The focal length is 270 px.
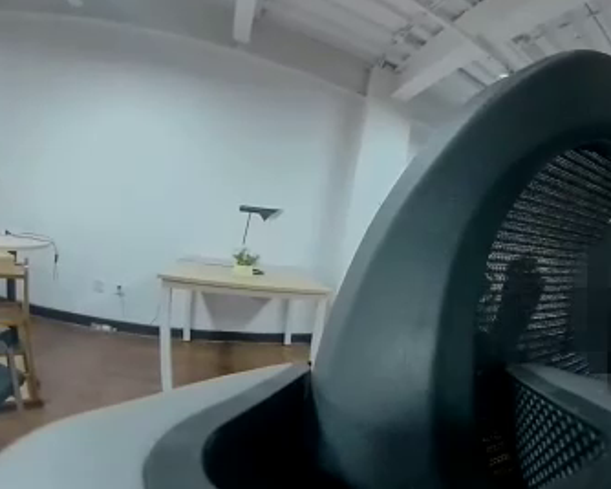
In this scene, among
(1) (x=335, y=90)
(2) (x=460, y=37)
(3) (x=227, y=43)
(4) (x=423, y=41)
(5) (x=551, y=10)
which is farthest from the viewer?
(1) (x=335, y=90)

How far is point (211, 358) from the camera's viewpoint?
6.875 feet

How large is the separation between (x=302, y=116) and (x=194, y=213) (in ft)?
4.167

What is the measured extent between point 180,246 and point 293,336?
1261 millimetres

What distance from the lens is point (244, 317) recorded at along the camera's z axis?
2.504m

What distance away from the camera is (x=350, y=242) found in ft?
8.091

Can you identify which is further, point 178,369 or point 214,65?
point 214,65

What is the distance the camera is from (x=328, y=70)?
2.408 meters

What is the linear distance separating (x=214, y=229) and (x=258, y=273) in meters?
0.713

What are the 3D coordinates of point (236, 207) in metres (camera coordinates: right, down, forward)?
(-0.590, -0.307, 2.444)

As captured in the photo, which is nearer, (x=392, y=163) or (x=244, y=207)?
(x=244, y=207)

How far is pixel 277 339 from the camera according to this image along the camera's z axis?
8.500 feet

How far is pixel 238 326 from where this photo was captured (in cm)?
250.0

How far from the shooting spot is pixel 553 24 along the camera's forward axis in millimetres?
1103

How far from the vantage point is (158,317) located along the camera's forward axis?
7.724ft

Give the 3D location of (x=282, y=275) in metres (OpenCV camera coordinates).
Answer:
(-0.169, 0.225, 2.071)

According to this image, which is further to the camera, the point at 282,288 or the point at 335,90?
the point at 335,90

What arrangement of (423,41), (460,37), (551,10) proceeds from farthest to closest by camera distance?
1. (423,41)
2. (460,37)
3. (551,10)

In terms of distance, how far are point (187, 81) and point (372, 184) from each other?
1.865 metres

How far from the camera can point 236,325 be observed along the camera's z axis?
8.184 ft

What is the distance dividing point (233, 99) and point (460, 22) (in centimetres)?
194.5

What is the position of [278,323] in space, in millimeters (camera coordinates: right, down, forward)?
(-260, 716, 2577)

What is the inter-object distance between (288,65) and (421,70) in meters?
1.191
